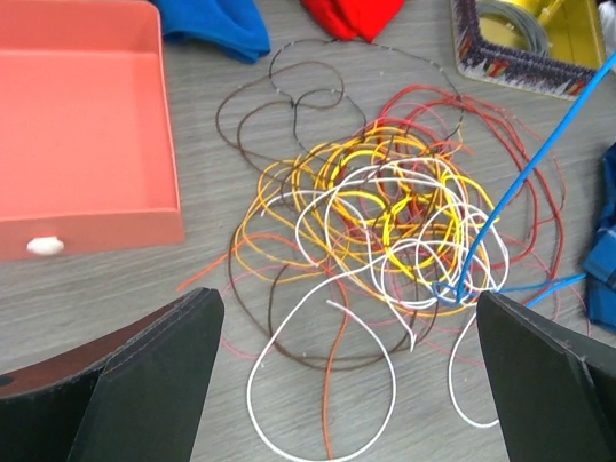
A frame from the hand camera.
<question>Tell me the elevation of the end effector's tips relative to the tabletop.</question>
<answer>The drop is 230 mm.</answer>
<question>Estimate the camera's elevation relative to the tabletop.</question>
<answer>It's 372 mm up.</answer>
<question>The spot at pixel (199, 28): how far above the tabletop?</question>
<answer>Its height is 39 mm.</answer>
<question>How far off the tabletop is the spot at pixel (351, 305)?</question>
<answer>Its height is 0 mm.</answer>
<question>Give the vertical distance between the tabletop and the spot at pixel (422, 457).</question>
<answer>It's 0 mm up.</answer>
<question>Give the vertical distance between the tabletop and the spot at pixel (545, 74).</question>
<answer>Its height is 34 mm.</answer>
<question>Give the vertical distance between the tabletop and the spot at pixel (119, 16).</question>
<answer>Its height is 46 mm.</answer>
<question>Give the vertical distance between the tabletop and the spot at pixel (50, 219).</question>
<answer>It's 63 mm up.</answer>
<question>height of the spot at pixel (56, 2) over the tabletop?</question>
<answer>Its height is 56 mm.</answer>
